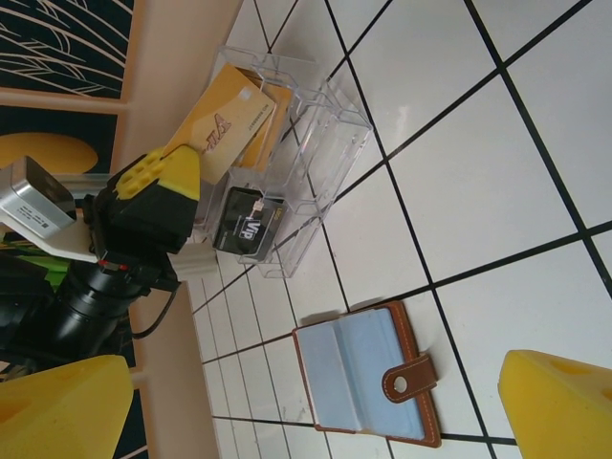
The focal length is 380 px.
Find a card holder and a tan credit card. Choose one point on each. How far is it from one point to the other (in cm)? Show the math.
Card holder: pixel (366, 375), depth ~ 31.1 cm
Tan credit card: pixel (228, 115), depth ~ 29.3 cm
Offset across the image ~ 23.6 cm
Depth offset = 31.1 - 29.3 = 1.8 cm
Distance = sqrt(offset across the image**2 + depth offset**2) = sqrt(23.6**2 + 1.8**2) = 23.7 cm
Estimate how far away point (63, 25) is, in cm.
47.7
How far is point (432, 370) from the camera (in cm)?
25.8
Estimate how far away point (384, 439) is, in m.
0.31
